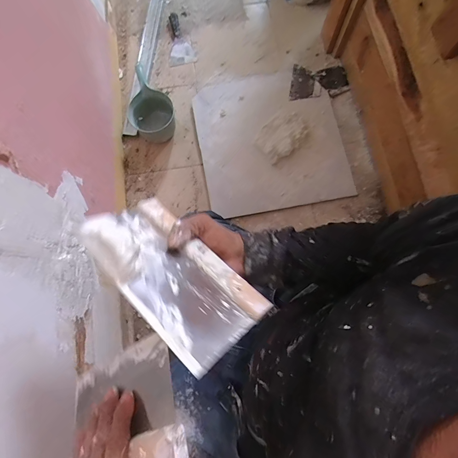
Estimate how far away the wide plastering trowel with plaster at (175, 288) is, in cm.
29.4
